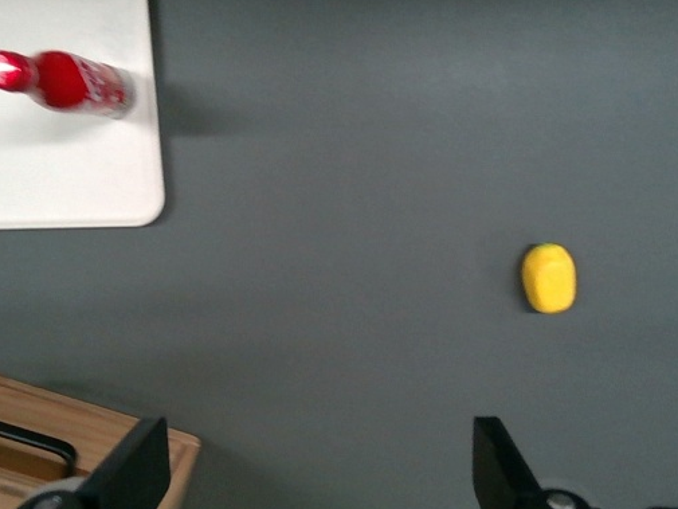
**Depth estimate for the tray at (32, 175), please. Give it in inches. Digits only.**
22.2

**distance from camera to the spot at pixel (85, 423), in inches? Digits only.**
23.0

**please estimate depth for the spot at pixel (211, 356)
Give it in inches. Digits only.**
24.1

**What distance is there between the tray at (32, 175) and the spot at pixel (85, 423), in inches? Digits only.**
11.1

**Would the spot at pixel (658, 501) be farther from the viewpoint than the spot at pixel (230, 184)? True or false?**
true

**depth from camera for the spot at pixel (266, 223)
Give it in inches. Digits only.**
22.8

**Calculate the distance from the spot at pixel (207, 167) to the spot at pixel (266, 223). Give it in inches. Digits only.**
3.5

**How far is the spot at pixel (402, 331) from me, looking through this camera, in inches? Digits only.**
24.0

